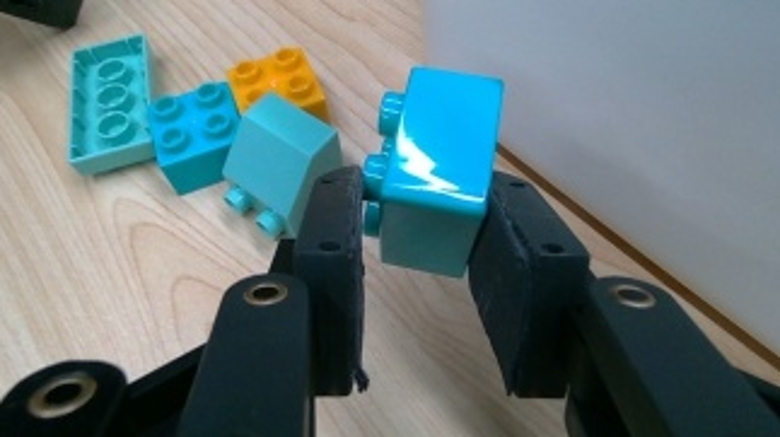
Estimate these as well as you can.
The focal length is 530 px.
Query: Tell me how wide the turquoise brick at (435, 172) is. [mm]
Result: 19 mm.
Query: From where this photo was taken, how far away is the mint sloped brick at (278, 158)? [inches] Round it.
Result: 7 in.
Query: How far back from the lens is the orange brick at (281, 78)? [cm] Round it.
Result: 20 cm.
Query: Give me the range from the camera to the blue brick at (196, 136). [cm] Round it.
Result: 19 cm.
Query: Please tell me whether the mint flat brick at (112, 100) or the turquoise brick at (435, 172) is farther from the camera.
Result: The mint flat brick.
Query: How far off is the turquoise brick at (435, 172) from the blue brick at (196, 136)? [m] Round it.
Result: 0.12 m.
